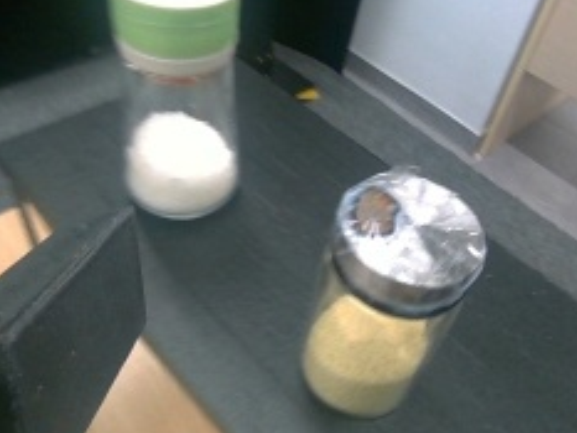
is the surface at (258,382) nearer to camera compared to the surface at (377,40)
yep

From where this photo was taken, how far away is the surface at (290,176)?
around 39.0 cm

What's the camera's distance to the surface at (501,11)?
around 152.7 cm

